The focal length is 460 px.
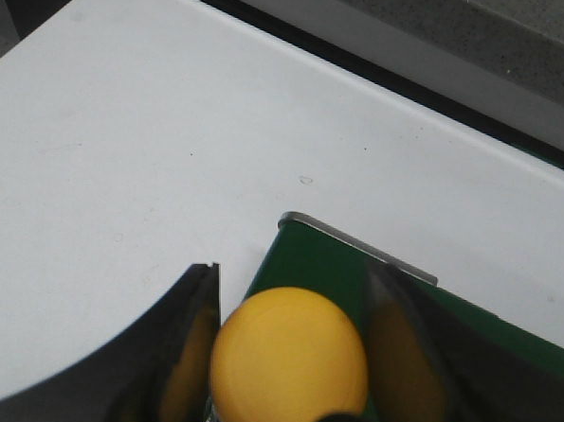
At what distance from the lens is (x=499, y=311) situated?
0.30 m

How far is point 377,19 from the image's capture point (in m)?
0.33

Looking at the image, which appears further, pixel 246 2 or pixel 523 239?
pixel 246 2

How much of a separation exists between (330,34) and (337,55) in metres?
0.02

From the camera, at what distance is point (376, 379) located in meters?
0.11

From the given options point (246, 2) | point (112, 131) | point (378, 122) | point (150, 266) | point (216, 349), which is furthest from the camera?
point (246, 2)

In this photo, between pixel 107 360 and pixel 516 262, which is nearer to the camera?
pixel 107 360

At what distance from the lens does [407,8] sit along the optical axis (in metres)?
0.31

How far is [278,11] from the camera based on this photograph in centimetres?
37.5

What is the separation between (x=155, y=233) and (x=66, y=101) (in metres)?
0.12

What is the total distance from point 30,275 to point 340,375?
0.724ft

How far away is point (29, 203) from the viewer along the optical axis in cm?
28.0

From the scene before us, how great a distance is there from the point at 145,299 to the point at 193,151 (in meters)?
0.10

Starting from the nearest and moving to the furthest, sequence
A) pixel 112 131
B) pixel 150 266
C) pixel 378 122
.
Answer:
pixel 150 266 → pixel 112 131 → pixel 378 122

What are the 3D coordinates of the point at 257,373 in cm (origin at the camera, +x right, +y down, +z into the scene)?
(-0.5, 3.3, 9.7)

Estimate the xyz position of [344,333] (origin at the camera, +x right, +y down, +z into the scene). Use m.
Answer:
(0.014, 0.027, 0.105)

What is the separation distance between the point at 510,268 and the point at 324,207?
131 mm

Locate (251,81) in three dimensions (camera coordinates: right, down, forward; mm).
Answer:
(-23, -99, 353)

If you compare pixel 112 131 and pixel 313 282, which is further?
pixel 112 131

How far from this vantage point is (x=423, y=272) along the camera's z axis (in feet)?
0.73

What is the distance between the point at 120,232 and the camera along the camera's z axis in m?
0.28

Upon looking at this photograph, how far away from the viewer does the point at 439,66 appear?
344mm

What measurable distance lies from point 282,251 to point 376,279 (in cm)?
10.9
